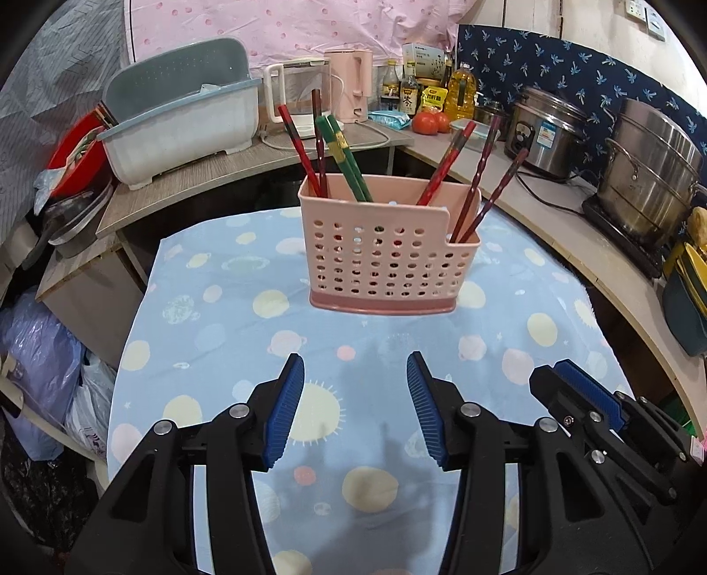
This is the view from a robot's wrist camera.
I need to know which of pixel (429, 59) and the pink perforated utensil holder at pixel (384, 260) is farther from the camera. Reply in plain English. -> In terms of distance to the camera, between pixel (429, 59) and the pink perforated utensil holder at pixel (384, 260) the larger belongs to pixel (429, 59).
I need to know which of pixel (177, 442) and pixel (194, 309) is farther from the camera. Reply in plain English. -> In terms of distance to the camera, between pixel (177, 442) and pixel (194, 309) the larger belongs to pixel (194, 309).
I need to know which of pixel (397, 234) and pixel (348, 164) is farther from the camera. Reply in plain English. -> In terms of distance to the camera, between pixel (397, 234) and pixel (348, 164) the larger belongs to pixel (397, 234).
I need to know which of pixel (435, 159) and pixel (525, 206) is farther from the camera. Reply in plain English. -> In terms of distance to the camera, between pixel (435, 159) and pixel (525, 206) the larger belongs to pixel (435, 159).
